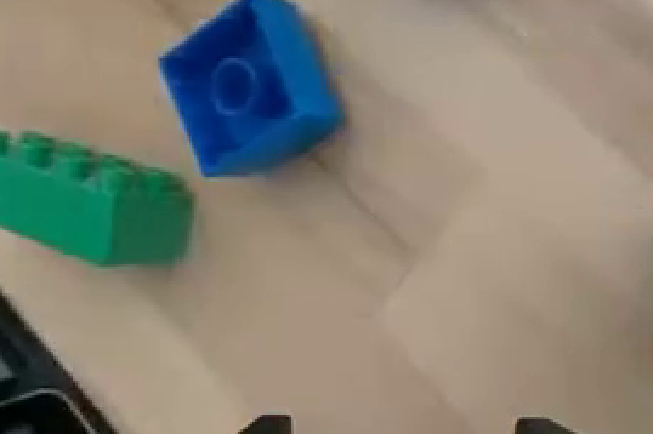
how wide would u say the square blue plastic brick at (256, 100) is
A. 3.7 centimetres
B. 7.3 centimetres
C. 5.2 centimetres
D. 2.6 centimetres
A. 3.7 centimetres
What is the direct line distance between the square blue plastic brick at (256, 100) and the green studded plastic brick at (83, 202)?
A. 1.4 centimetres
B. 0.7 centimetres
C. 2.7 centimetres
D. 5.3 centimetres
D. 5.3 centimetres
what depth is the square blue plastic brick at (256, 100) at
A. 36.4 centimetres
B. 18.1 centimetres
B. 18.1 centimetres
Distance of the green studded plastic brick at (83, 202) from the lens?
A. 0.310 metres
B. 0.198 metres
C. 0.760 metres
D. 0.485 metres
B. 0.198 metres
